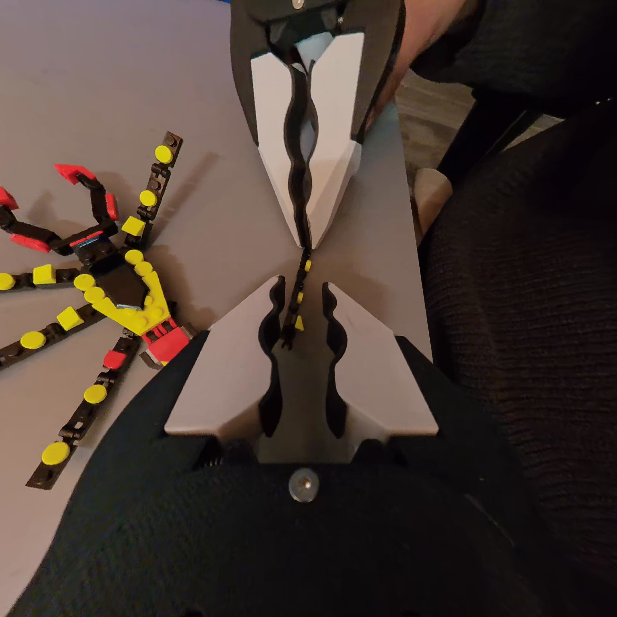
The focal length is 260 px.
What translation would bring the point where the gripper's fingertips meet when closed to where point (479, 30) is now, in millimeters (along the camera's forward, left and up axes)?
(37, -125, 189)

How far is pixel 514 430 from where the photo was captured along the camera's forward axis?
0.154m

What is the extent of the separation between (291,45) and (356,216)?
105 millimetres

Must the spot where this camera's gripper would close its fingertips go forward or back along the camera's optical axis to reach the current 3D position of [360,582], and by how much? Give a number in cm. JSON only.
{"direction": "back", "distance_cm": 11.3}

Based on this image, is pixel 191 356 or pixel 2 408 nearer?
pixel 191 356

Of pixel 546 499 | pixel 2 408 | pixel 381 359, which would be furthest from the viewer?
pixel 546 499

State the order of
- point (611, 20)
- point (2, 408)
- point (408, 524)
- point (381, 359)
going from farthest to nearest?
1. point (611, 20)
2. point (2, 408)
3. point (381, 359)
4. point (408, 524)

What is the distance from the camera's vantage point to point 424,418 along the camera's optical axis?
2.62 inches

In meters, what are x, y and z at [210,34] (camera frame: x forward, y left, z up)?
(0.222, 0.084, 0.235)

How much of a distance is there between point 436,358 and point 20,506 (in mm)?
233

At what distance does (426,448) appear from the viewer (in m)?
0.060

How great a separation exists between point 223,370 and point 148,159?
0.170 meters

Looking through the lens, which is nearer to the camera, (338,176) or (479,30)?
(338,176)

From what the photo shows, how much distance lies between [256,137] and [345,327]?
0.129m

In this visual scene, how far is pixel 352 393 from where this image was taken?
73 millimetres

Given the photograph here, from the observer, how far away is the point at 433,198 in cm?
27.0

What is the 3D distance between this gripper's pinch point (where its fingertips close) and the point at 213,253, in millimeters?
65

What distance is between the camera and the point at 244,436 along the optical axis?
6.6 centimetres

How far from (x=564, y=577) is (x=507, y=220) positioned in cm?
22.0

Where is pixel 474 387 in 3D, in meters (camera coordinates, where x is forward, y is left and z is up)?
(0.164, -0.105, -0.050)

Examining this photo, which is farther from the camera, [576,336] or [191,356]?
[576,336]

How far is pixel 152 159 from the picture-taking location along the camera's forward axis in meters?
0.173

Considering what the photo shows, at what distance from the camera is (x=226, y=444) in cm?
6.3

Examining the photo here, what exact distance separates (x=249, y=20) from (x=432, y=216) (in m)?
0.215

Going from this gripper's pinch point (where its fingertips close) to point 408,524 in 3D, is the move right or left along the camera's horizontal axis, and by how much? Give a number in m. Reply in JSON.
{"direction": "right", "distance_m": 0.018}

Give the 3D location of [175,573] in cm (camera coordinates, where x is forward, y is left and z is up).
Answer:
(4.0, 2.0, -4.1)

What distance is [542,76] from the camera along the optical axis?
0.216m
